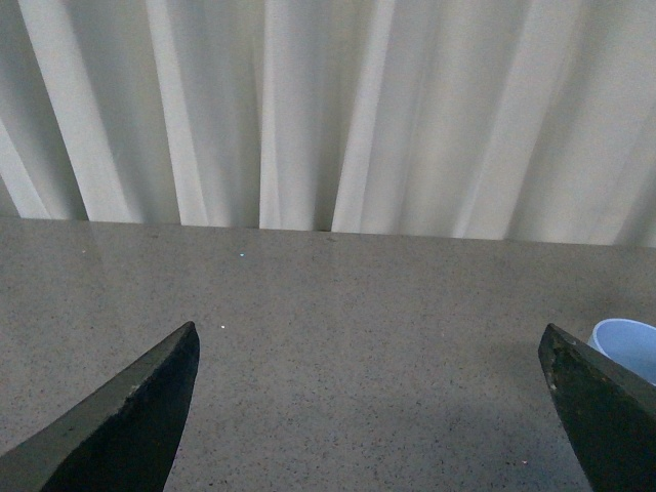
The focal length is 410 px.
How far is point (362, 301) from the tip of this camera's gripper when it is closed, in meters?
0.428

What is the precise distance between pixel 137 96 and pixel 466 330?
0.551 metres

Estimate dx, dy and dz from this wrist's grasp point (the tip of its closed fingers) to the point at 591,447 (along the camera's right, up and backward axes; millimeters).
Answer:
(45, -18, 20)

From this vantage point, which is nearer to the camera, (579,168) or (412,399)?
(412,399)

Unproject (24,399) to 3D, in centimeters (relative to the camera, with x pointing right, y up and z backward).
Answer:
(-28.8, -14.0, -38.4)

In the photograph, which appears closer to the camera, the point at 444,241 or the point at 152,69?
the point at 152,69

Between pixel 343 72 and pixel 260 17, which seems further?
pixel 343 72

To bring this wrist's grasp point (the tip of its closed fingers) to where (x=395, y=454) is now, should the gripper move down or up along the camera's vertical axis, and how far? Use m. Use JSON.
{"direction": "down", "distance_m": 0.153}

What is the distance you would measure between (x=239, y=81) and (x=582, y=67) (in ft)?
1.512

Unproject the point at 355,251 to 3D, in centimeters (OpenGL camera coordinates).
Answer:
(4.2, 0.0, -63.3)

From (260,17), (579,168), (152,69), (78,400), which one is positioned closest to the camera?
(78,400)

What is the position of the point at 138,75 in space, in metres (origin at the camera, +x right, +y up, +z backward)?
(-0.264, 0.247, -0.567)

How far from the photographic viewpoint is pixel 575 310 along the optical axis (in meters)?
0.525

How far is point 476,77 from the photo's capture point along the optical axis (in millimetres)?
546

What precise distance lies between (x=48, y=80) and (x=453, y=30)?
1.761ft

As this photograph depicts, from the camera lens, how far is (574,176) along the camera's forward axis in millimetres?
614

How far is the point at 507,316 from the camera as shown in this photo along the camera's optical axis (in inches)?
20.12

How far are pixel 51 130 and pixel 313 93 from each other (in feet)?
1.347

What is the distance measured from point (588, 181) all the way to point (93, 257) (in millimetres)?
747

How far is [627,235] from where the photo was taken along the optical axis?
0.675m

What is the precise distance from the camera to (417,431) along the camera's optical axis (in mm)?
370

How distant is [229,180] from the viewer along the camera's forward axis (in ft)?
2.138

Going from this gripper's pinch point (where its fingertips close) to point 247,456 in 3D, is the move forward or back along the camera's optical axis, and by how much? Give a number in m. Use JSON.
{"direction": "forward", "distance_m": 0.242}

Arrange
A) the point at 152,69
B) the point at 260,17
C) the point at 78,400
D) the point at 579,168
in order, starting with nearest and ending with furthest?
the point at 78,400 < the point at 260,17 < the point at 152,69 < the point at 579,168

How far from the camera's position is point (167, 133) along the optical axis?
581 millimetres

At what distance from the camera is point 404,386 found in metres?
0.412

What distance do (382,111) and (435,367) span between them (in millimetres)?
342
